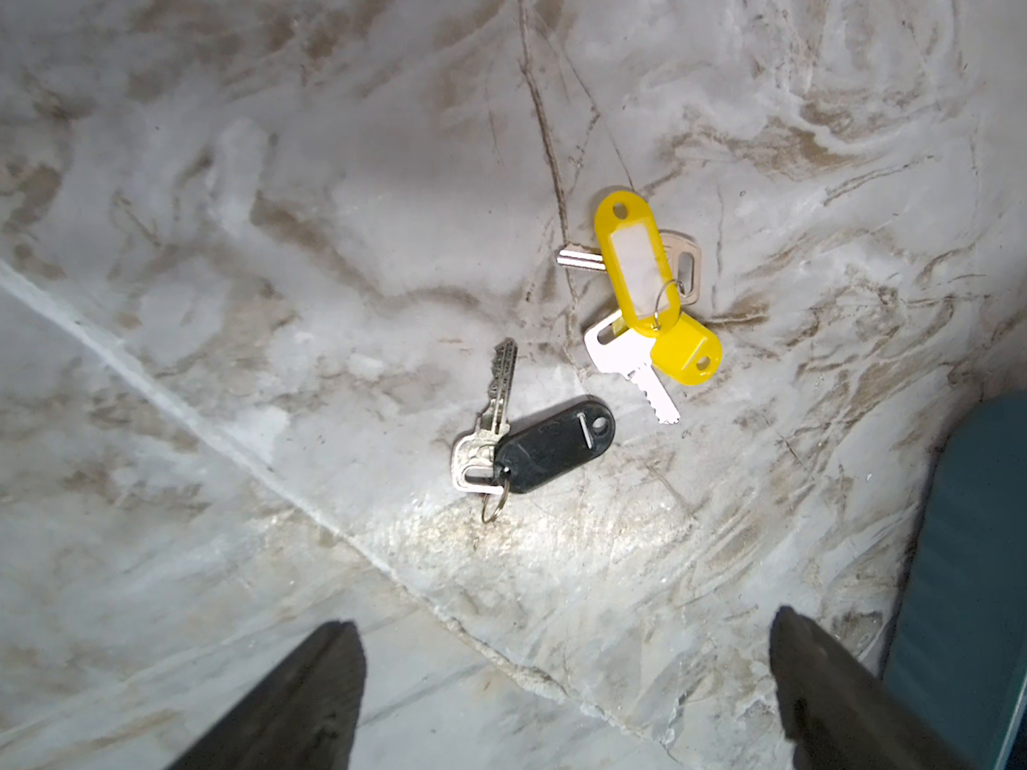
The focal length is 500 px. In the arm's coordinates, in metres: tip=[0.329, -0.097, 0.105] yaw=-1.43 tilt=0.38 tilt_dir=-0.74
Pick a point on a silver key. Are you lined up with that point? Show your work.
Silver key: pixel (623, 357)
Going straight down, the gripper lands at: (495, 454)
Error right in the picture ~ 0.049 m
Error up in the picture ~ 0.029 m
Picture right, in the arm's axes = (cos(yaw), sin(yaw)) = (cos(-1.43), sin(-1.43)) = (0.140, -0.990)
Picture up, in the arm's axes = (-sin(yaw), cos(yaw)) = (0.990, 0.140)
Move = error right * picture right + error up * picture up = 0.049 * (0.140, -0.990) + 0.029 * (0.990, 0.140) = (0.036, -0.044) m
New position = tip + move = (0.329, -0.097) + (0.036, -0.044) = (0.365, -0.141) m
Distance to move = sqrt(0.036**2 + (-0.044)**2) = 0.057 m
Lined up (within 0.02 m)? 0.057 >= 0.02, so no
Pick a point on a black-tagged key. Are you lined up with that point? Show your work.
Black-tagged key: pixel (563, 440)
Going straight down, the gripper lands at: (495, 454)
Error right in the picture ~ 0.025 m
Error up in the picture ~ 0.001 m
Picture right, in the arm's axes = (cos(yaw), sin(yaw)) = (cos(-1.43), sin(-1.43)) = (0.140, -0.990)
Picture up, in the arm's axes = (-sin(yaw), cos(yaw)) = (0.990, 0.140)
Move = error right * picture right + error up * picture up = 0.025 * (0.140, -0.990) + 0.001 * (0.990, 0.140) = (0.004, -0.025) m
New position = tip + move = (0.329, -0.097) + (0.004, -0.025) = (0.333, -0.122) m
Distance to move = sqrt(0.004**2 + (-0.025)**2) = 0.025 m
Lined up (within 0.02 m)? 0.025 >= 0.02, so no
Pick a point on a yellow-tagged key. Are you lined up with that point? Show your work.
Yellow-tagged key: pixel (632, 249)
Going straight down, the gripper lands at: (495, 454)
Error right in the picture ~ 0.049 m
Error up in the picture ~ 0.067 m
Picture right, in the arm's axes = (cos(yaw), sin(yaw)) = (cos(-1.43), sin(-1.43)) = (0.140, -0.990)
Picture up, in the arm's axes = (-sin(yaw), cos(yaw)) = (0.990, 0.140)
Move = error right * picture right + error up * picture up = 0.049 * (0.140, -0.990) + 0.067 * (0.990, 0.140) = (0.073, -0.039) m
New position = tip + move = (0.329, -0.097) + (0.073, -0.039) = (0.402, -0.136) m
Distance to move = sqrt(0.073**2 + (-0.039)**2) = 0.083 m
Lined up (within 0.02 m)? 0.083 >= 0.02, so no
